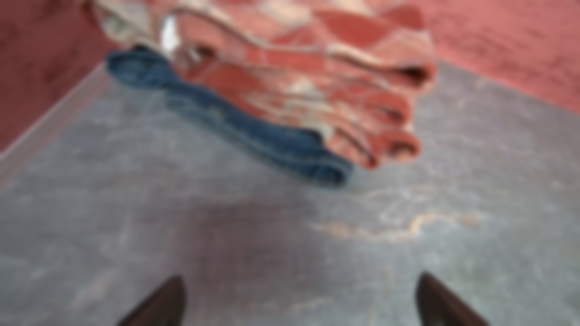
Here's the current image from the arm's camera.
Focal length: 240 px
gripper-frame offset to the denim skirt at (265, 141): 2.6 cm to the left, 1.1 cm up and 11.2 cm forward
